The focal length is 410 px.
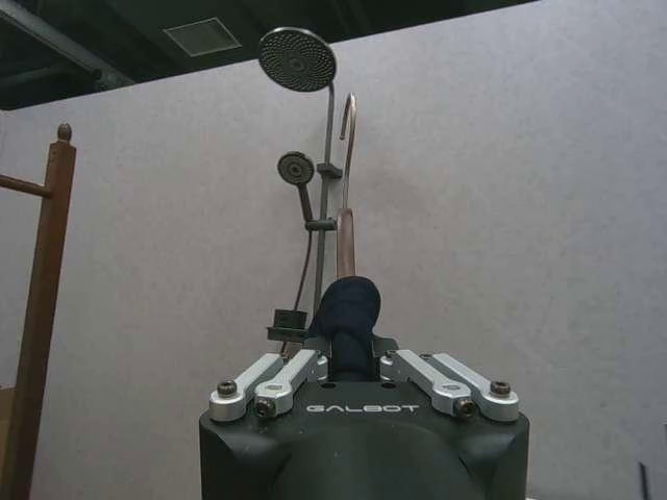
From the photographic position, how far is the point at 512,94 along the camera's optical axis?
4.103 feet

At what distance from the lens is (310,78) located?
1.190m

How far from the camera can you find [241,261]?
1.536 metres

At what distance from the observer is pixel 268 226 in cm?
151.5

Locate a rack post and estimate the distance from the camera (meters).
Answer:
(47,293), 0.812 meters

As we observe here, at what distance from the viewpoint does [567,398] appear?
1.077 meters

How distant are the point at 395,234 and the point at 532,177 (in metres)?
0.435

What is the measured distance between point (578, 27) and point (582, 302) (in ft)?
2.683

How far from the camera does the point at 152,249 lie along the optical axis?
1.716 meters

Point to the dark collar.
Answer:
(349, 306)

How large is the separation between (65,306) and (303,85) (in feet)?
4.924

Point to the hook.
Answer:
(351, 123)

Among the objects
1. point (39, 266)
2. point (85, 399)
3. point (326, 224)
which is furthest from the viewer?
point (85, 399)

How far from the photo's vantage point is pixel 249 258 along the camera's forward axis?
1523mm

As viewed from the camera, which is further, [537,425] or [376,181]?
[376,181]

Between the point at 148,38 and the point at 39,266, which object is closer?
the point at 39,266

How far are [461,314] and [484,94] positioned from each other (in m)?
0.695

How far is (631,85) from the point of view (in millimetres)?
1132

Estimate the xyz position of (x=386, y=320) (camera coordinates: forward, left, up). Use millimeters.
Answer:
(1290, -181, -214)

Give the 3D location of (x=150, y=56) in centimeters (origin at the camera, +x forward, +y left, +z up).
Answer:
(387.5, 170.3, 187.8)
